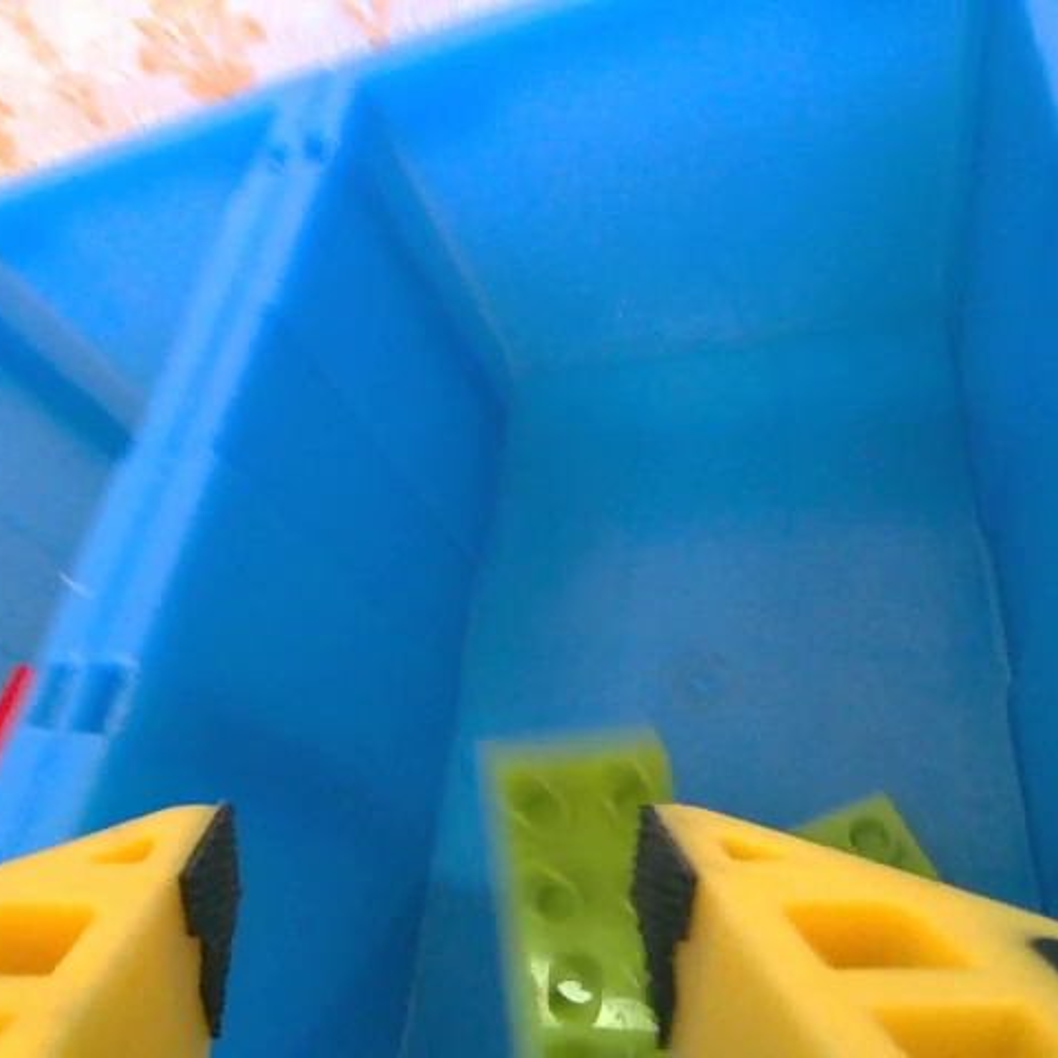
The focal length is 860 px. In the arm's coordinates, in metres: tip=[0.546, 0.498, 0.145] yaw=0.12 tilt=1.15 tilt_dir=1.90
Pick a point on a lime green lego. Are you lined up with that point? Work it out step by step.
Lime green lego: at (869, 827)
Where the gripper would land if lowered straight down: (670, 995)
Offset right in the image ≈ 0.045 m
Offset up in the image ≈ 0.025 m
Image right, in the arm's axes = (cos(yaw), sin(yaw)) = (cos(0.12), sin(0.12)) = (0.993, 0.120)
Image up, in the arm's axes = (-sin(yaw), cos(yaw)) = (-0.120, 0.993)
Move = offset right × image right + offset up × image up = 0.045 × (0.993, 0.120) + 0.025 × (-0.120, 0.993) = (0.042, 0.030) m
New position = tip + move = (0.546, 0.498) + (0.042, 0.030) = (0.588, 0.528) m
Distance to move = √(0.042² + 0.030²) = 0.052 m
Lined up (within 0.02 m)? 0.052 ≥ 0.02, so no
